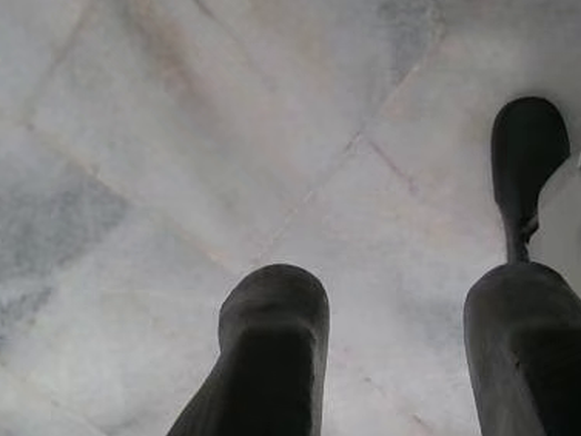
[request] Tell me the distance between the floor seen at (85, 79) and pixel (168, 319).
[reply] 240 millimeters
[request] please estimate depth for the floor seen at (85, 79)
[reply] 607 millimeters
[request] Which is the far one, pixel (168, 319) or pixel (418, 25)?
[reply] pixel (168, 319)
